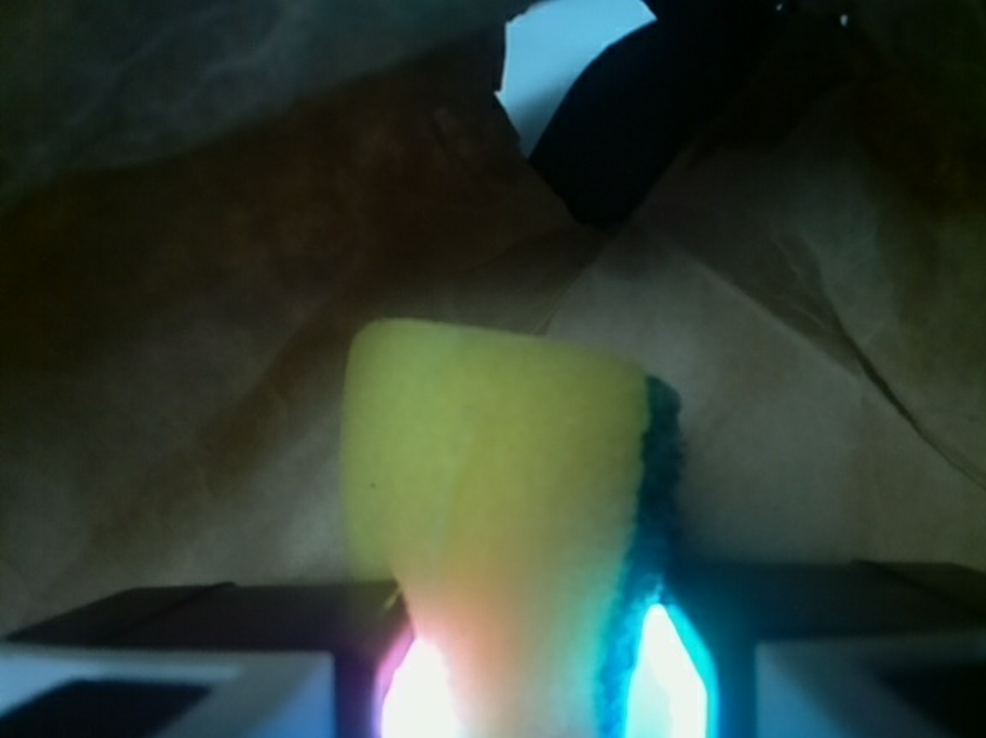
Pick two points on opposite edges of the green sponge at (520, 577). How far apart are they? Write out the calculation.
Real size ≈ 3.8 cm
Edge pixels: (356, 557), (654, 594)
Apparent size = √((654 - 356)² + (594 - 557)²) = 300 px
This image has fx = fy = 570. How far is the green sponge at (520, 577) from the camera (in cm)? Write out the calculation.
Distance from the camera = focal length · real size / apparent size = 570 · 3.8 / 300 = 7.2 cm
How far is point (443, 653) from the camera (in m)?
0.069
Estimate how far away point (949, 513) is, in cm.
7.0
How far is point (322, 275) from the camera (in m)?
0.070
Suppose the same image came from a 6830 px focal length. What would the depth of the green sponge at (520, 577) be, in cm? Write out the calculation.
Distance from the camera = focal length · real size / apparent size = 6830 · 3.8 / 300 = 86.5 cm
